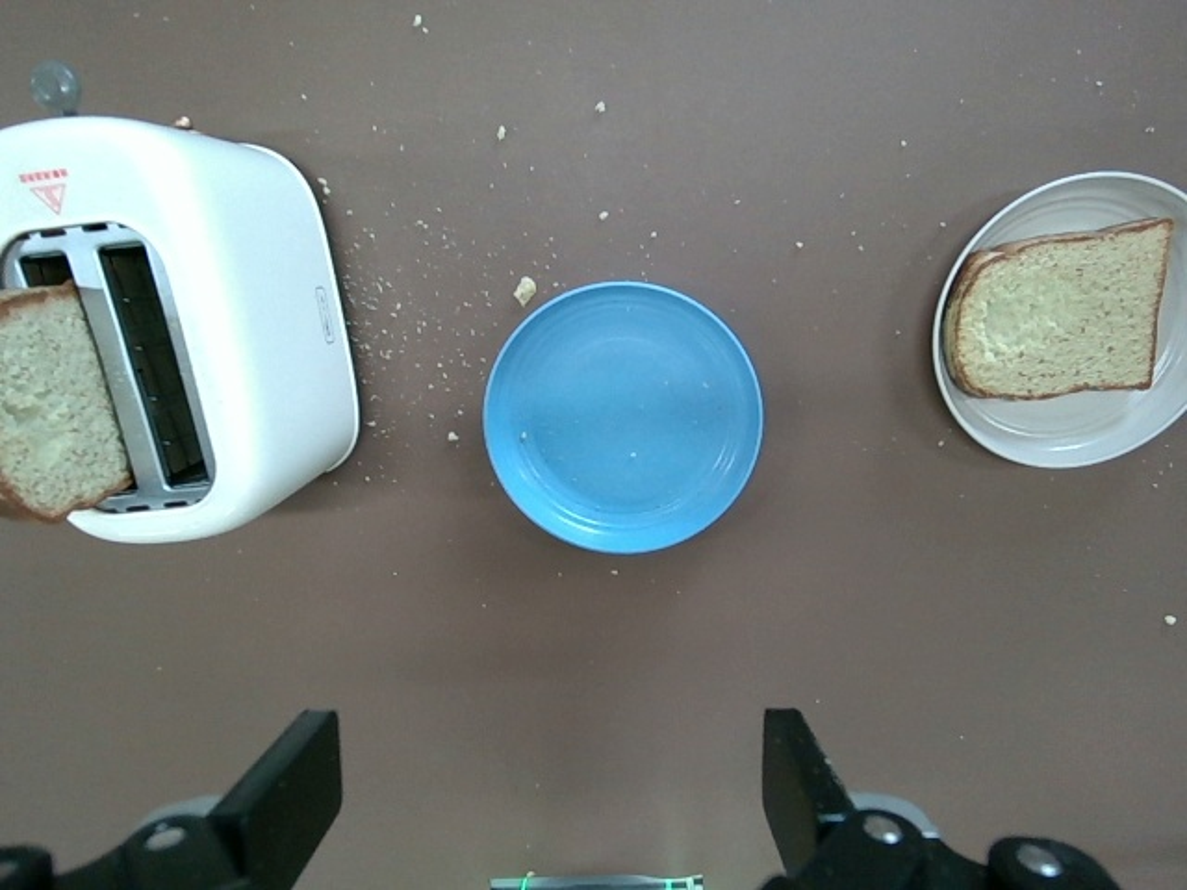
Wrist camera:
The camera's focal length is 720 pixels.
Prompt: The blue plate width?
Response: 197mm

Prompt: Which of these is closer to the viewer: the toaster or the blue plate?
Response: the toaster

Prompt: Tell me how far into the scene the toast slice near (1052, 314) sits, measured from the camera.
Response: 480mm

